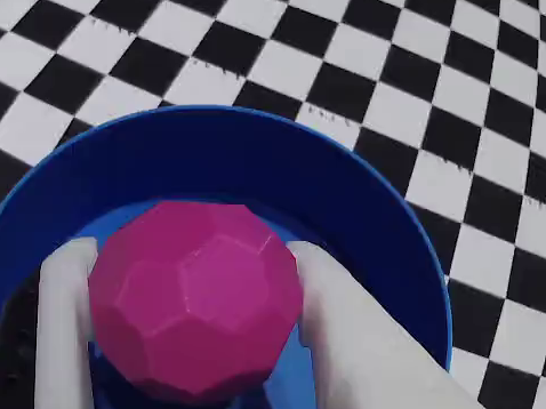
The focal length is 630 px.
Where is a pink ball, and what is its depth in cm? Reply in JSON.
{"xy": [197, 293], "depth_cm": 9.1}
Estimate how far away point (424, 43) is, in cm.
21.6
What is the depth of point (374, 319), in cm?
9.0
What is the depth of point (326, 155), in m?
0.144
